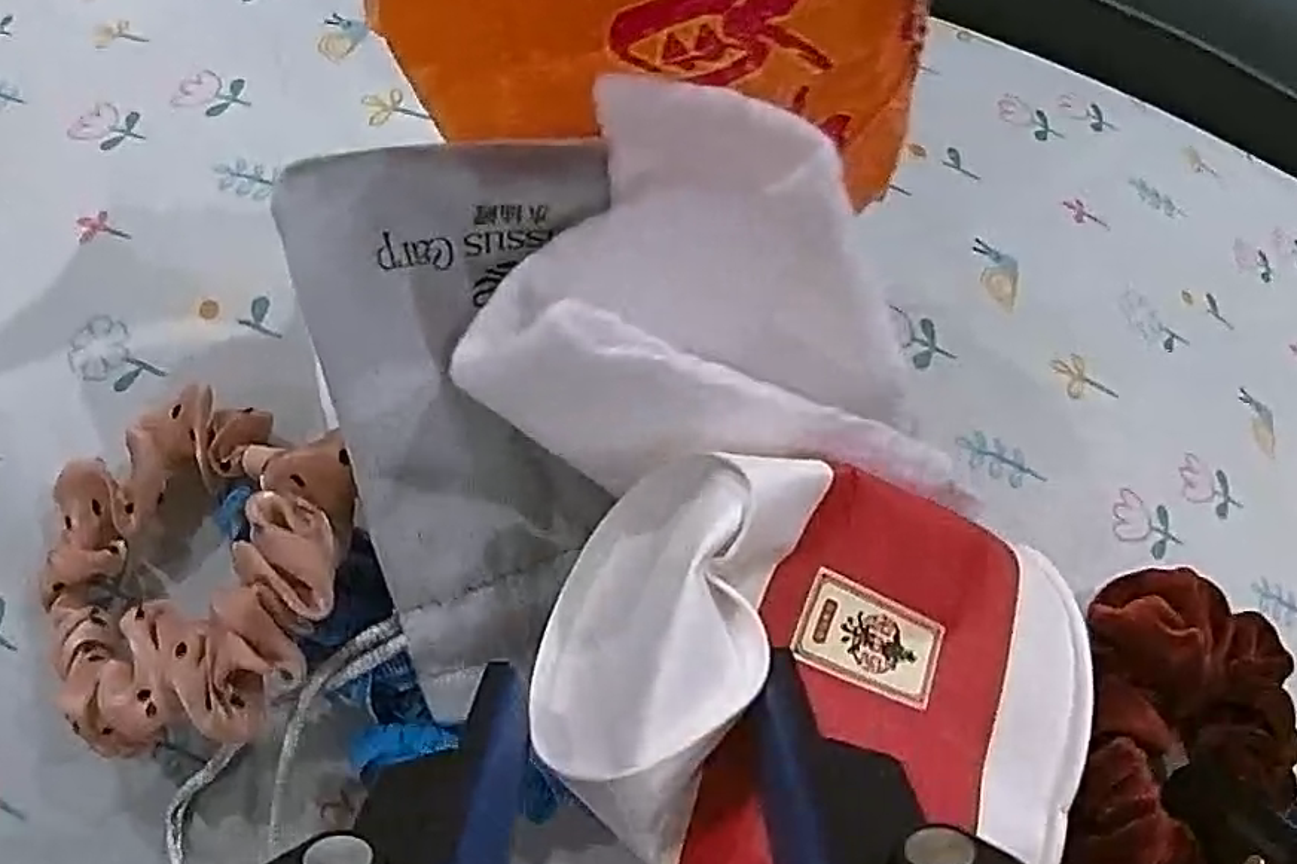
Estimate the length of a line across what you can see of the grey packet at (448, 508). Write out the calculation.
Real size: about 9.4 cm
Edges: (439, 144), (454, 719)
Apparent size = sqrt((454 - 439)^2 + (719 - 144)^2) = 575 px
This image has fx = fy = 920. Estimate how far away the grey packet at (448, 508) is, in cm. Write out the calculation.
Depth = focal length * real size / apparent size = 920 * 9.4 / 575 = 15.0 cm
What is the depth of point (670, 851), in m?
0.112
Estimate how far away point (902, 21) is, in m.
0.141
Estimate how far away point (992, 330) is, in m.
0.225
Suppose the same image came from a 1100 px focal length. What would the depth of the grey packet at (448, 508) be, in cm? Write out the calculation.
Depth = focal length * real size / apparent size = 1100 * 9.4 / 575 = 18.0 cm
